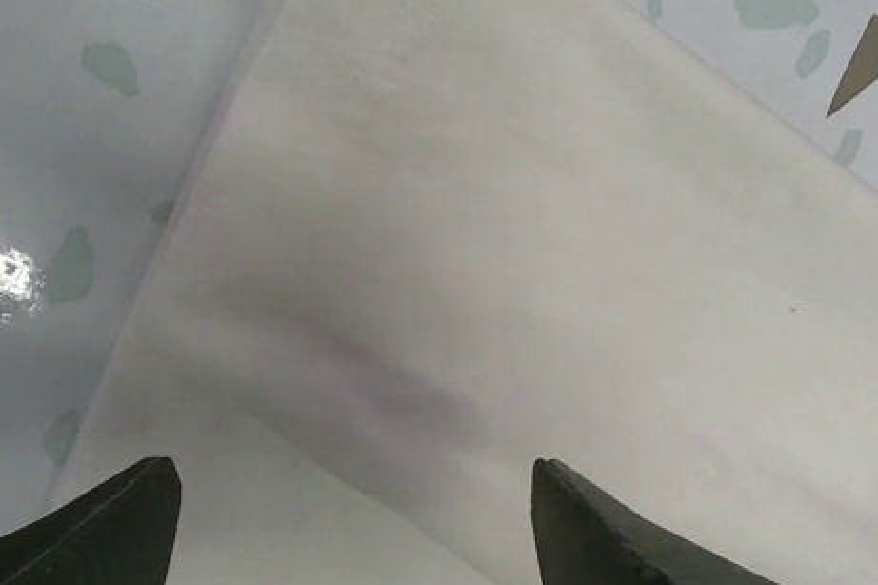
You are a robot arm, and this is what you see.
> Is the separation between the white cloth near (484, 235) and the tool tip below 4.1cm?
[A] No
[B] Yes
[A] No
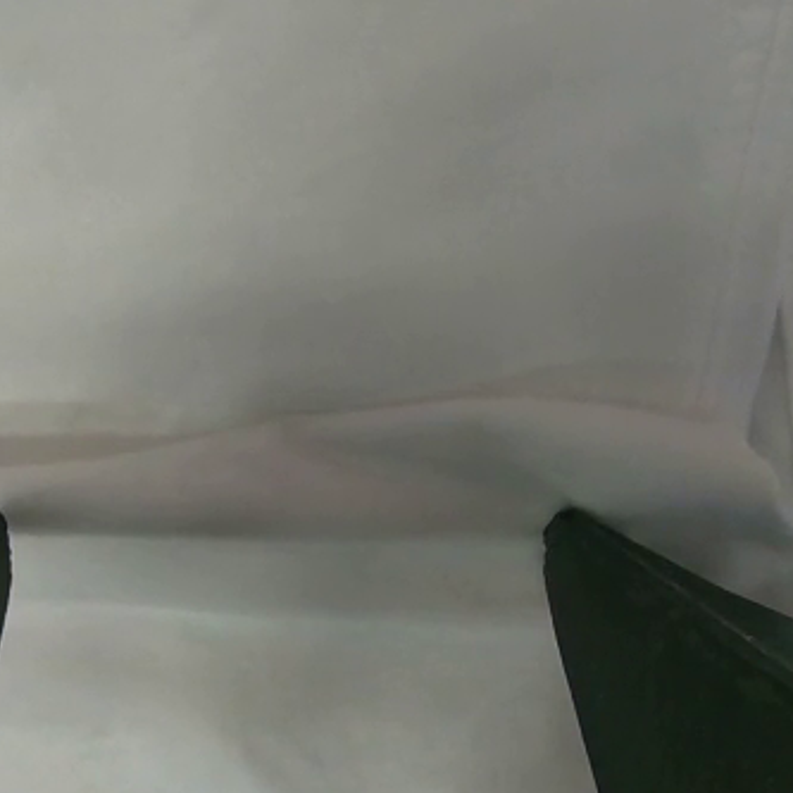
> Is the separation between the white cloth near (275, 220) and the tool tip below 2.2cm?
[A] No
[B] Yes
[A] No
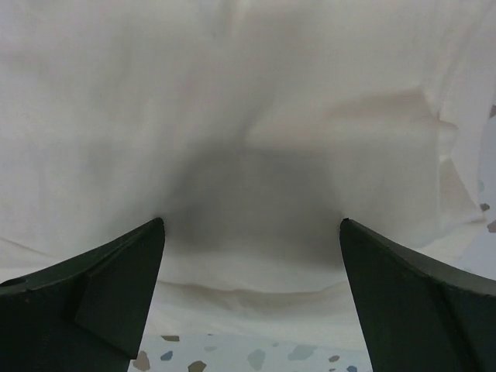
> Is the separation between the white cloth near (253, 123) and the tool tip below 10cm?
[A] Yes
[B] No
[A] Yes
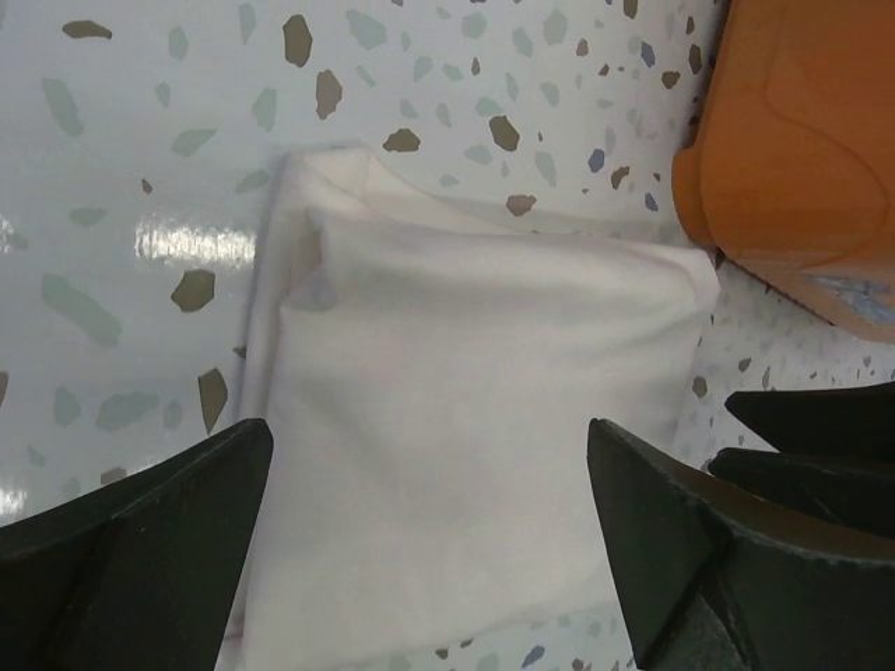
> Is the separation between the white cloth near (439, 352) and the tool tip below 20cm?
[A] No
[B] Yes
[B] Yes
